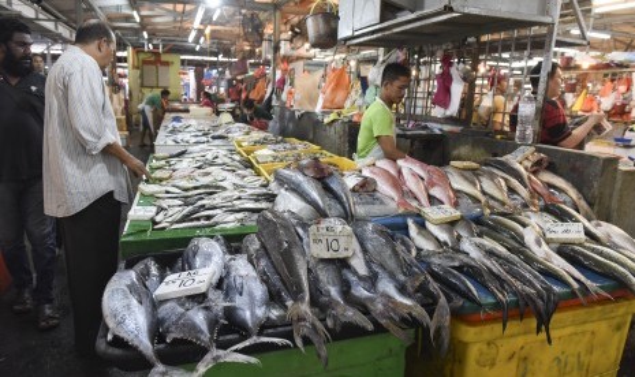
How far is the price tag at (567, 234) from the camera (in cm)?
271.5
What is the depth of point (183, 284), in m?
1.861
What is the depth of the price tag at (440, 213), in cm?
279.3
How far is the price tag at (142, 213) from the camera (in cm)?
287.8
